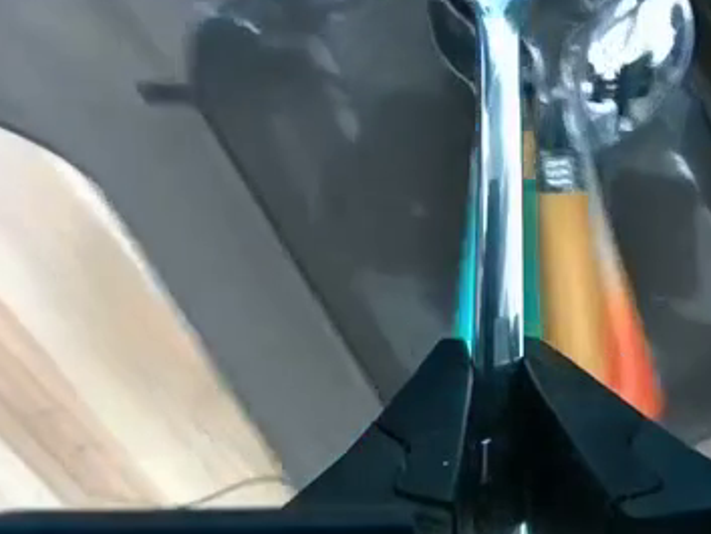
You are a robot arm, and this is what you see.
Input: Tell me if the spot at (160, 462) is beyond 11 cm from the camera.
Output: Yes.
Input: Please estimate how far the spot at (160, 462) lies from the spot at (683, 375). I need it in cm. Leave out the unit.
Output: 17
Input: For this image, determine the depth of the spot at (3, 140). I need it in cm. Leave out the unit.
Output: 21
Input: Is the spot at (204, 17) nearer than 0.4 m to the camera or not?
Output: Yes.
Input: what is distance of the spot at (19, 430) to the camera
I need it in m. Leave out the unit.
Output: 0.23
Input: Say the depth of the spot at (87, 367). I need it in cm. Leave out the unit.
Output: 22
